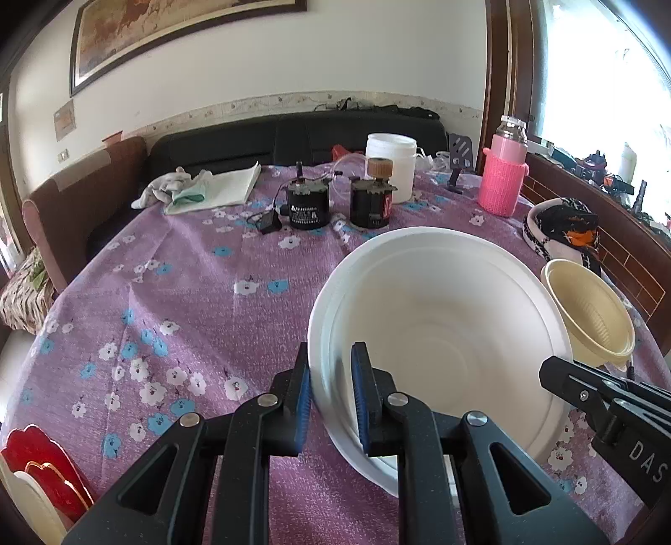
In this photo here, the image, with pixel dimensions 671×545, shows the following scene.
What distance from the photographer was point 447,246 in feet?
0.503

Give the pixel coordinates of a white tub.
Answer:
[392,164]

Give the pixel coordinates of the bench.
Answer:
(84, 203)

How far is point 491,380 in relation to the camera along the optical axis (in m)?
0.138

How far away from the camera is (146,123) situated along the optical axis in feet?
3.784

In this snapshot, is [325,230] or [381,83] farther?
[381,83]

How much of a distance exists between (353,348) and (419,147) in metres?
1.460

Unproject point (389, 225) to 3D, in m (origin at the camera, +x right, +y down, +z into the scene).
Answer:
(0.077, -0.079, 0.348)

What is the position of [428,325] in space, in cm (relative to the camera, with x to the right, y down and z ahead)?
(6.3, 2.9, 16.4)

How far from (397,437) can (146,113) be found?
6.710 feet

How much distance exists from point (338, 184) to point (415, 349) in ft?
0.904

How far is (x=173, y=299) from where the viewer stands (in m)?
0.233

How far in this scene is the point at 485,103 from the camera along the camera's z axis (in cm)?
109.8

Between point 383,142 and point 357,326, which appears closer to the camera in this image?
point 357,326

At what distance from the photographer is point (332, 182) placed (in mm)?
356

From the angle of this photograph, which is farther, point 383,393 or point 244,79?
point 244,79

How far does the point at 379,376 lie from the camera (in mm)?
91

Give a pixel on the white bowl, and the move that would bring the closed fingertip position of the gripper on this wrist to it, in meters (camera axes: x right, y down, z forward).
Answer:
(444, 318), offset (0.075, -0.010, 0.033)

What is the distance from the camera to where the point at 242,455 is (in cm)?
5.0

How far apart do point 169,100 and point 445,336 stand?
193.0 cm

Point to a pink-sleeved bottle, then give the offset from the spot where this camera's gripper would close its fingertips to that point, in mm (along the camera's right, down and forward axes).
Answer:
(503, 176), offset (293, -218, 219)
